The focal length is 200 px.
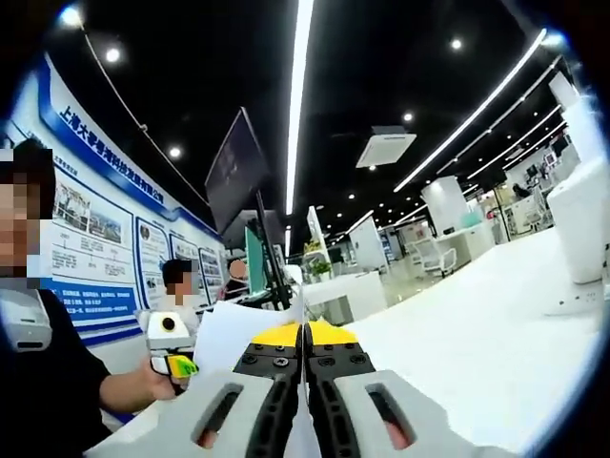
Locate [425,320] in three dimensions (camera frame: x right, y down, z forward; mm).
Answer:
(253, 183, 333)

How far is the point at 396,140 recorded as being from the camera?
2760 mm

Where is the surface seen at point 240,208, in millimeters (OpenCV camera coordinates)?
(-275, -102, 837)

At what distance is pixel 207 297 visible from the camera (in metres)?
3.083

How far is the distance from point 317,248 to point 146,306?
2.831 metres

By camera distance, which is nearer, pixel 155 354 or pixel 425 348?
pixel 155 354

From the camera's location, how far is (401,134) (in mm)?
2644

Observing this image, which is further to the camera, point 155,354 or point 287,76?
point 287,76

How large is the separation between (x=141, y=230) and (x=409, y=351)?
2461mm

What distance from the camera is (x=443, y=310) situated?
0.334 meters

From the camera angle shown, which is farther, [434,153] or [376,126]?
[434,153]

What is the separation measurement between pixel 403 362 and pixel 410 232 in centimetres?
529.2

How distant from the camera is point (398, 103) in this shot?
2402 millimetres

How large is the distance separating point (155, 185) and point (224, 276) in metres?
2.868

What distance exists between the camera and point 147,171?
76.77 inches

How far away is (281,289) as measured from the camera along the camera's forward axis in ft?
2.682

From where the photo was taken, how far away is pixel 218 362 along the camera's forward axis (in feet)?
0.577
